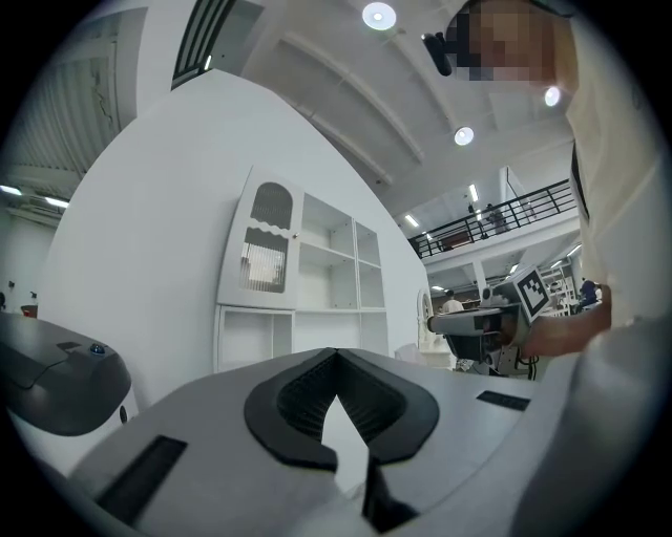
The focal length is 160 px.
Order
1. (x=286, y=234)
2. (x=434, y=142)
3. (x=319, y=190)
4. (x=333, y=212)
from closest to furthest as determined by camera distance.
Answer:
(x=286, y=234), (x=333, y=212), (x=319, y=190), (x=434, y=142)

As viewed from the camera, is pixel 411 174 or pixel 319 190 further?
pixel 411 174

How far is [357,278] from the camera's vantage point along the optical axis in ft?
3.175

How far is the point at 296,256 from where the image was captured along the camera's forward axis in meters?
0.701

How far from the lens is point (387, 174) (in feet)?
16.314

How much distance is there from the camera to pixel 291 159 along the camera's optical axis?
1.186 meters

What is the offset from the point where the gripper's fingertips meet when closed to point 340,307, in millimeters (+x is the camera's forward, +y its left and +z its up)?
(895, -19, -198)

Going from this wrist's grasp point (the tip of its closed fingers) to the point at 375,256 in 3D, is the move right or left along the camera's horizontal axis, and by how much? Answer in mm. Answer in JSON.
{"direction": "right", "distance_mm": 301}

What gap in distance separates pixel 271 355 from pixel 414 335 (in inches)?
70.92

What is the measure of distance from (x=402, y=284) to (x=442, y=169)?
505.1 centimetres

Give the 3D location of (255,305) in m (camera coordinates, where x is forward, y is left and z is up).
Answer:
(0.530, 0.293, -0.133)

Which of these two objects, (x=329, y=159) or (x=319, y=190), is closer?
(x=319, y=190)

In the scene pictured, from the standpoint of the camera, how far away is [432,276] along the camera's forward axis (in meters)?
5.004

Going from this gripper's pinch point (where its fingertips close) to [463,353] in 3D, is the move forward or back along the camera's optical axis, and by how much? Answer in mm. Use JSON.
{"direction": "forward", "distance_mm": 89}

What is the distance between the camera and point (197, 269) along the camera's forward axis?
0.609 meters

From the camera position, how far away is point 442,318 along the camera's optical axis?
0.201 m

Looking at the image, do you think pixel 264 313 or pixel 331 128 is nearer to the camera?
pixel 264 313

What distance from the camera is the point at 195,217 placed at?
637 mm

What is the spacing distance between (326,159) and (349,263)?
130.0cm

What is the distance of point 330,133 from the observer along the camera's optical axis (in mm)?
3625

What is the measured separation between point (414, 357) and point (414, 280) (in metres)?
1.097

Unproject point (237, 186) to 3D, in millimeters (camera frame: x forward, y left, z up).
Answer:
(824, 614, 519)

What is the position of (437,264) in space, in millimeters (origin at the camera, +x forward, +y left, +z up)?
(4294, -3037, 131)

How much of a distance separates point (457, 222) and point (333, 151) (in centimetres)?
489.8

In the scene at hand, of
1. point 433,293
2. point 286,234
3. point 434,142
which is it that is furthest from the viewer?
point 433,293

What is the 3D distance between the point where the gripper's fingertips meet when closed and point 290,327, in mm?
586

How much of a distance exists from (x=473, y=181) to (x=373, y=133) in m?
3.972
